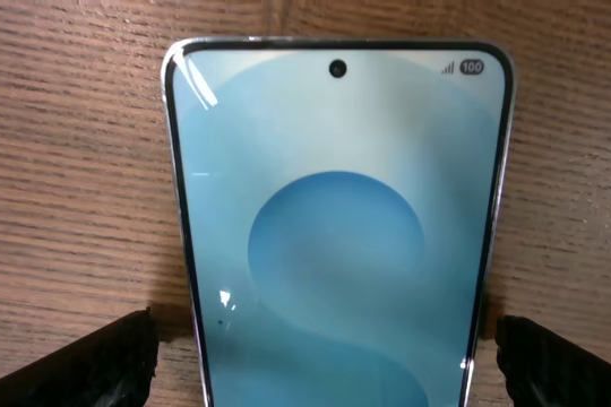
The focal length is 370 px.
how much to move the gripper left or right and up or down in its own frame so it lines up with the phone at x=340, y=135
Right by 0.2 centimetres; up by 5.1 centimetres.
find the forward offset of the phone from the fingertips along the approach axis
0.6 centimetres.
